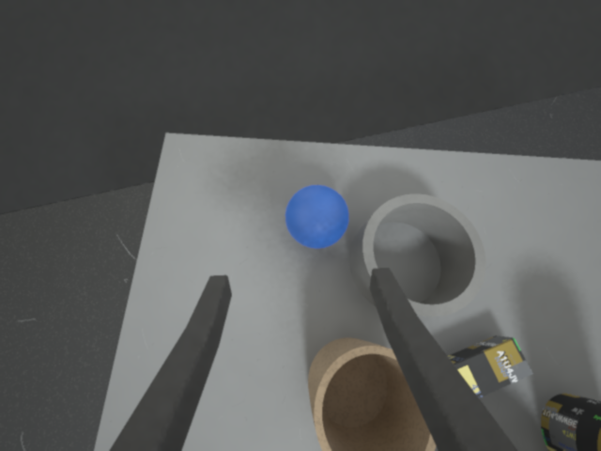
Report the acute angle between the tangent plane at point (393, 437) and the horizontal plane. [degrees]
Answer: Approximately 89 deg
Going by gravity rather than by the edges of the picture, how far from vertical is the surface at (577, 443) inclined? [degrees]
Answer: Approximately 2 deg
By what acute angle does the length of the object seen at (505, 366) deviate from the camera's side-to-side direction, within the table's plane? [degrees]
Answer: Approximately 19 deg
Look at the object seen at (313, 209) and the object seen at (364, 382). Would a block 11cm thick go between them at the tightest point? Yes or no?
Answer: No
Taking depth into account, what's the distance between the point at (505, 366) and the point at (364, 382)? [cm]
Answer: Approximately 10cm
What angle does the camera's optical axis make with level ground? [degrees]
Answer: Approximately 72 deg
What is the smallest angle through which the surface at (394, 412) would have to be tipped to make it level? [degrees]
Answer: Approximately 88 deg
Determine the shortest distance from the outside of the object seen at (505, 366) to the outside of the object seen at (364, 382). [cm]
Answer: Approximately 4cm
